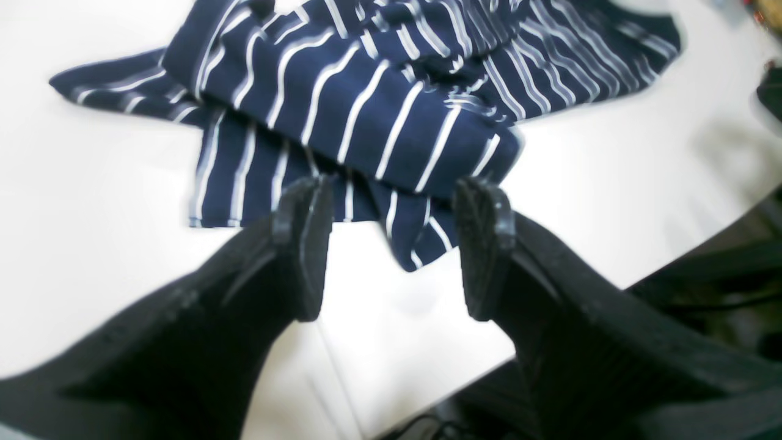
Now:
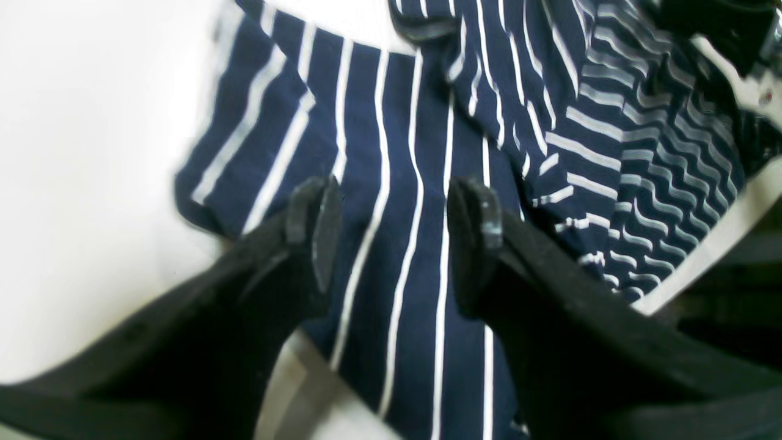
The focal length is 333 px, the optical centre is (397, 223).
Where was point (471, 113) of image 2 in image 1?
moved
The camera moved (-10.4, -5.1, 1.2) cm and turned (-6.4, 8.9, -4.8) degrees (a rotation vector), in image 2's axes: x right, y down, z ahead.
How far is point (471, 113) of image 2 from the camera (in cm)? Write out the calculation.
In image 1: it moved, so can't triangulate
Depth ≈ 21.8 cm
